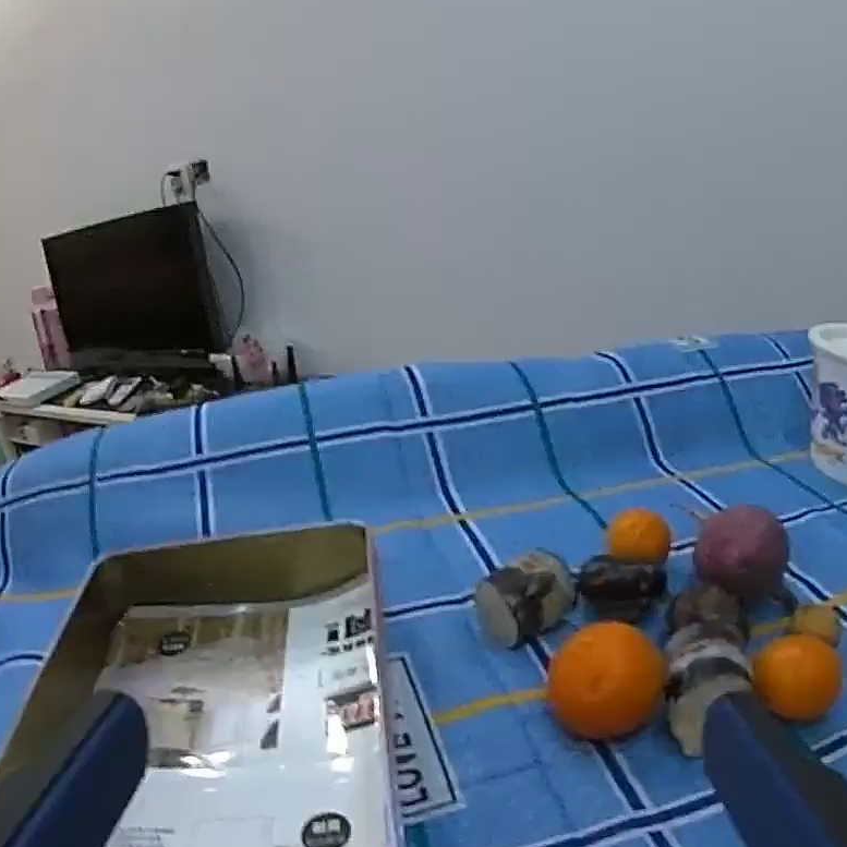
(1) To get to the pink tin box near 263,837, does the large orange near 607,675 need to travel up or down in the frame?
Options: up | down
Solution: down
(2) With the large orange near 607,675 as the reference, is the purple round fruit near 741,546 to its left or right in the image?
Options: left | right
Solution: right
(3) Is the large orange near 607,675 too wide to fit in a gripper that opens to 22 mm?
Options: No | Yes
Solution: Yes
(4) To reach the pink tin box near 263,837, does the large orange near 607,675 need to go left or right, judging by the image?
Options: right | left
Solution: left
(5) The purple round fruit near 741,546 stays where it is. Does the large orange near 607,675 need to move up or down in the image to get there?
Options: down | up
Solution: up
